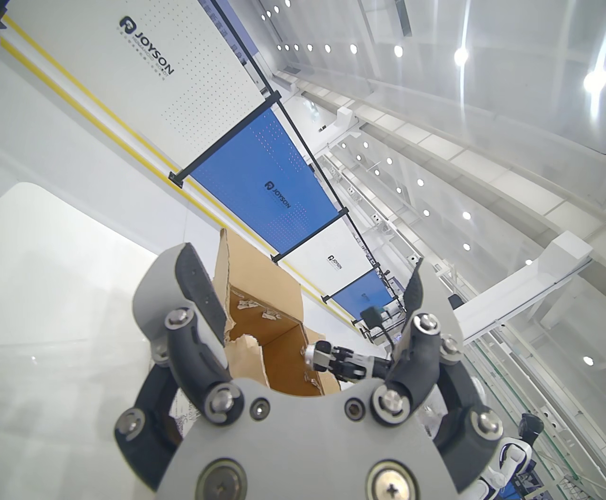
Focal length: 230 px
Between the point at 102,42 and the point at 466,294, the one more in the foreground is the point at 102,42.
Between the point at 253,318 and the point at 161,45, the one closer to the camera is the point at 253,318.
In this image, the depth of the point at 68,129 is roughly 4.0 feet.
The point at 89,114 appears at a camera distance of 4.7 feet.
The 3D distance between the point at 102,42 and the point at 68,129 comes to 2.1 feet.
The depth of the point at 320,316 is 11.2 feet.
